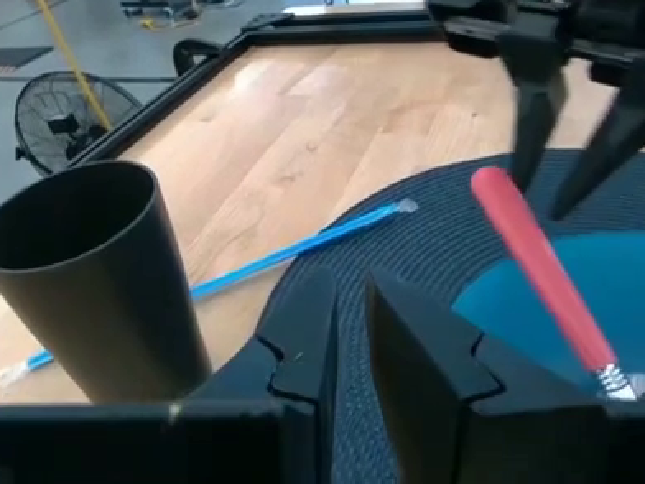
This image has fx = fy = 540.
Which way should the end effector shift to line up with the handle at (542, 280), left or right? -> right
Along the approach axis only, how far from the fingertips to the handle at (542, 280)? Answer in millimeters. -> ~97 millimetres
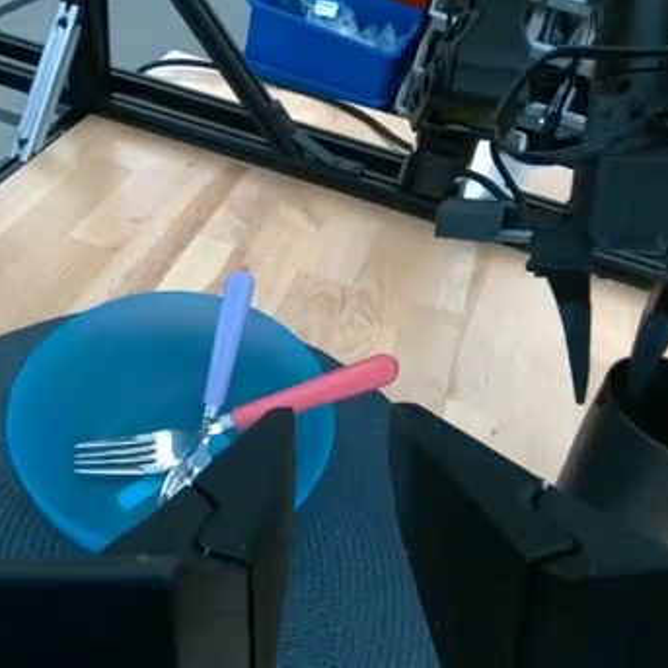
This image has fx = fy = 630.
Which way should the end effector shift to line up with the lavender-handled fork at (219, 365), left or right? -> left
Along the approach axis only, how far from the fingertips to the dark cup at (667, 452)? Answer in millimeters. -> ~149 millimetres
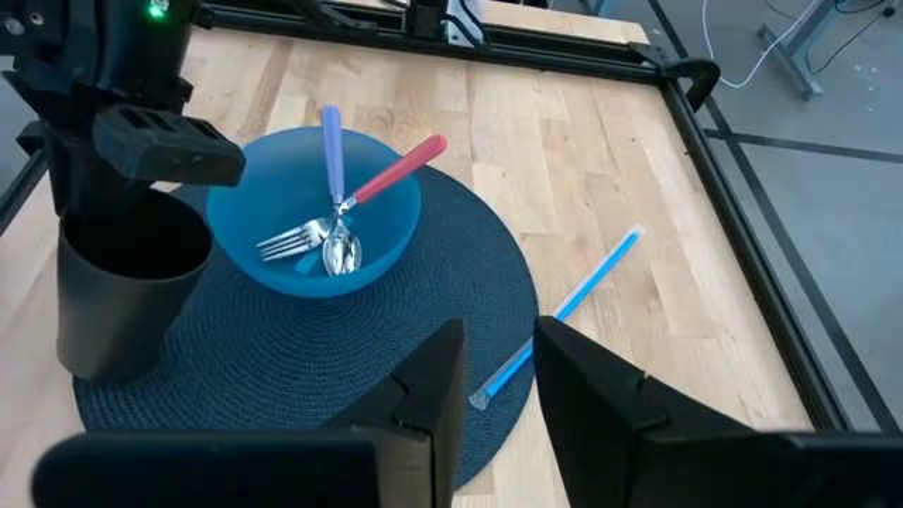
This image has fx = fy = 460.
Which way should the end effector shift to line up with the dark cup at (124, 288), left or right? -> left
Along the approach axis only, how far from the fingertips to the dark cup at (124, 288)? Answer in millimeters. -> ~135 millimetres
